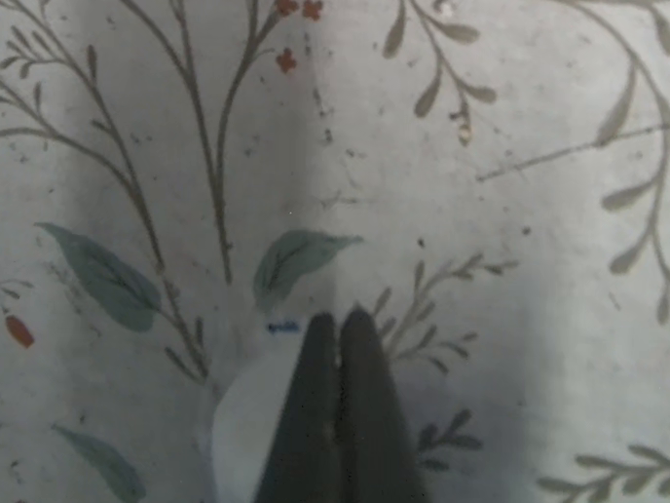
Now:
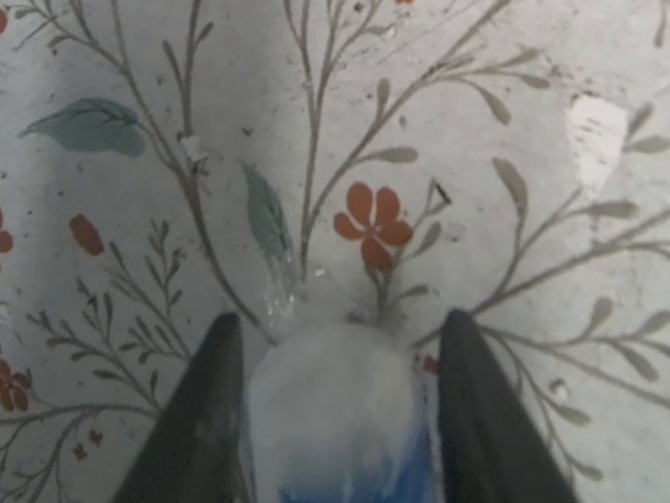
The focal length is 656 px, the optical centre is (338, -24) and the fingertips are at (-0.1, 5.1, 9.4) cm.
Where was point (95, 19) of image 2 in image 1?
out of view
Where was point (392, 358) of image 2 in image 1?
[270, 11]
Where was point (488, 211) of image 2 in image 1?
out of view
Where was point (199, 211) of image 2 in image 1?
out of view
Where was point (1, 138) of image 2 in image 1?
out of view
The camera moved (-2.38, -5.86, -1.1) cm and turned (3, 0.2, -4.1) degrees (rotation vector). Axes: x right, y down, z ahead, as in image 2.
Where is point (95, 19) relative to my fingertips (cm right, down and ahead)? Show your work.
Same point in image 1: out of view, so can't triangulate
Depth ~ 13.9 cm
Right of the camera = (x - centre x) * depth / focal length = (95 - 338) * 13.9 / 656 = -5.1 cm
Down from the camera = (y - centre y) * depth / focal length = (19 - (-24)) * 13.9 / 656 = 0.9 cm
Offset = (right, down, depth) - fingertips = (-5.1, 0.9, 13.9) - (-0.1, 5.1, 9.4) = (-5.0, -4.2, 4.5) cm
Between the fingers? no
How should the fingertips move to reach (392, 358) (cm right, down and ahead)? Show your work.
Same point in image 1: (270, 11)
Lens distortion: small
Corrected for the turn = (270, 11) rotated by (-3, -0.2, 4.1) degrees = (264, 40)
Shift in y = 40 - 358 = -318 px
Pixels from centre = 40 - (-24) = 64 px
Depth = (focal length * move down - pixels from centre * move ahead) / shift = (656 * (-5.86) - 64 * (-1.1)) / (-318) = (-3844.16 - (-70.4)) / (-318) = -3773.76 / (-318) = 11.9 cm
Right of the camera ~ 1.0 cm
Down from the camera ~ 6.5 cm
Offset = (right, down, depth) - fingertips = (1.0, 6.5, 11.9) - (-0.1, 5.1, 9.4) = (1.1, 1.4, 2.5) cm
Between the fingers? no
